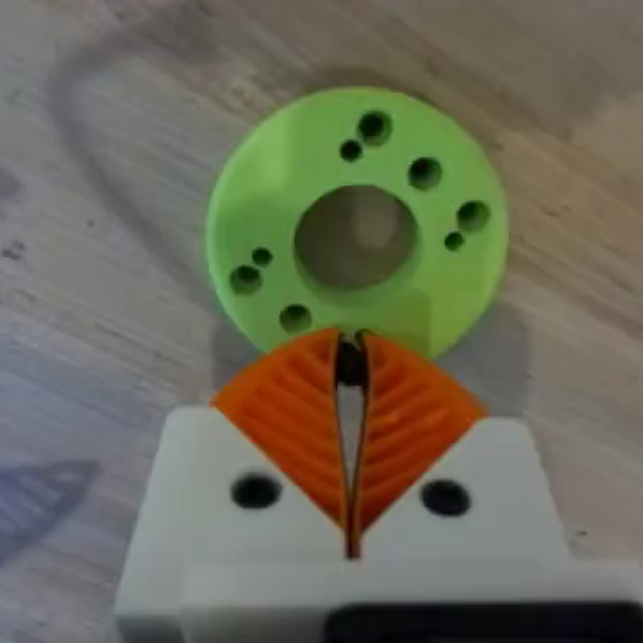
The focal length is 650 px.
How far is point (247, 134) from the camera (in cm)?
19.4
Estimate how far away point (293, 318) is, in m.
0.208
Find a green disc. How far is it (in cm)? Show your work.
Location: (356, 134)
Edges: (210, 214), (506, 226)
Span in the image = √((506 - 210)² + (226 - 214)²) = 296 px
Actual span ≈ 8.5 cm
Depth = focal length × actual span / span in the image = 650 × 8.5 / 296 = 18.7 cm
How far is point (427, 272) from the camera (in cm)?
19.5
